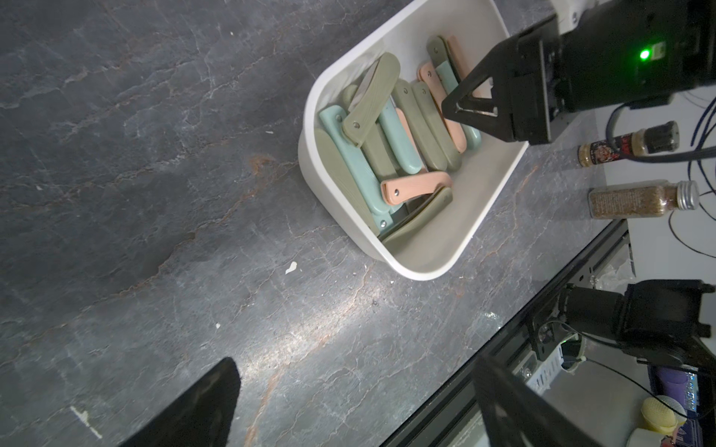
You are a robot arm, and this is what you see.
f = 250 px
1. Judge whether the spot at column 101, row 229 lies more than 0.07 metres away from the camera.
yes
2. Is the spot at column 224, row 83 nearer than 0.4 metres to the camera or not?
yes
3. how far apart the spot at column 505, row 221 and the spot at column 224, row 83
In m, please. Roughly is fine. Leave out the unit.
0.36
